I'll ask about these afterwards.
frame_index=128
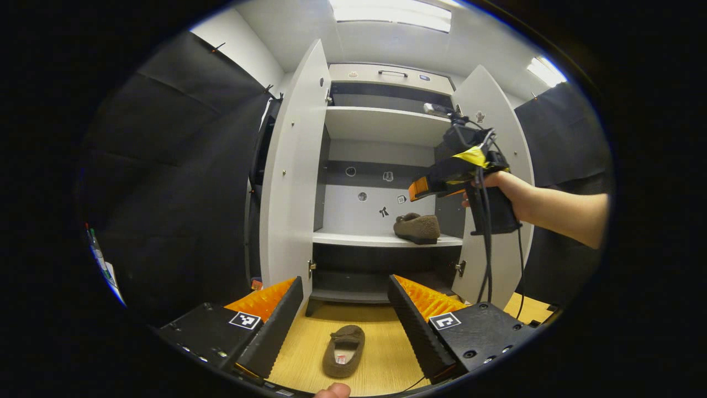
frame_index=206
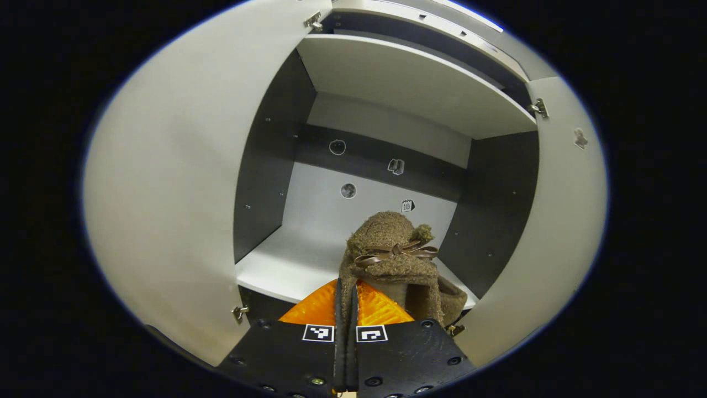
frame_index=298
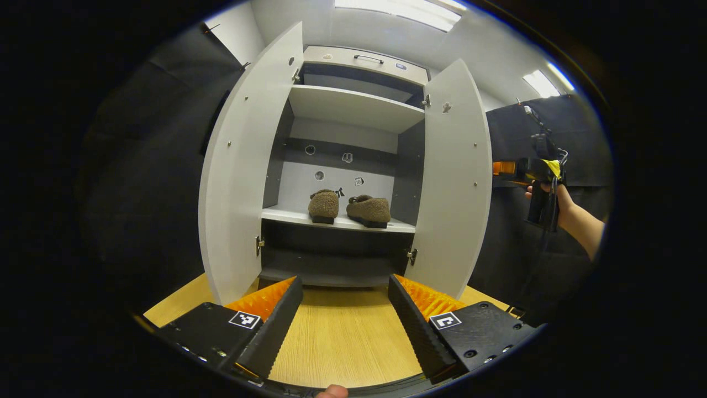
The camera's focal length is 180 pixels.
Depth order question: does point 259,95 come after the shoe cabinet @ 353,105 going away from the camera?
No.
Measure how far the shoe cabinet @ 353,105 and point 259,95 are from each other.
Approx. 391 mm.
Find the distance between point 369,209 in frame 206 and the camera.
Approx. 492 mm.
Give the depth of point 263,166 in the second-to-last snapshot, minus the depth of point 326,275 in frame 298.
-255 mm.
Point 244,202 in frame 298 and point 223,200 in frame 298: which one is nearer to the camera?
Point 223,200 in frame 298.
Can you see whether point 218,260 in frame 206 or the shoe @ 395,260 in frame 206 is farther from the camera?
Point 218,260 in frame 206.
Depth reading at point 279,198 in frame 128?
Approx. 268 mm.
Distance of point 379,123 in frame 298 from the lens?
Approx. 688 mm.
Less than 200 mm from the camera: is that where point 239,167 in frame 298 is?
No.
